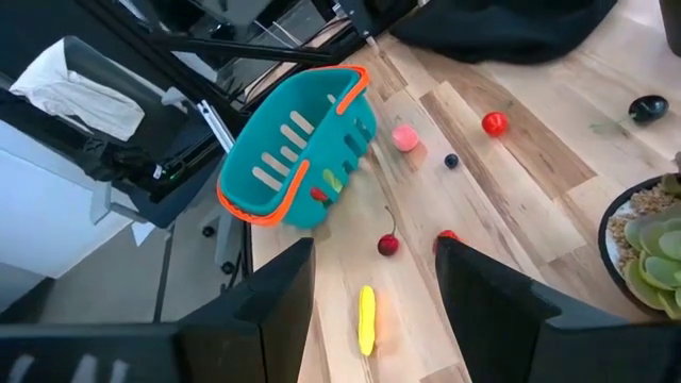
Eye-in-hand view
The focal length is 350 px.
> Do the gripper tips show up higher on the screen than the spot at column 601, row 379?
yes
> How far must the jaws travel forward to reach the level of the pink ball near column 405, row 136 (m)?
0.330
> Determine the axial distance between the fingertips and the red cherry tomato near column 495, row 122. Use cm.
27.6
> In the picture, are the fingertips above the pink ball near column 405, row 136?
no
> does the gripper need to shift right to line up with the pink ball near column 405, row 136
yes
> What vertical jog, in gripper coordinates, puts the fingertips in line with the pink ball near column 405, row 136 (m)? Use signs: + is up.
-0.030
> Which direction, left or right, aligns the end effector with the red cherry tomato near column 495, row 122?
right
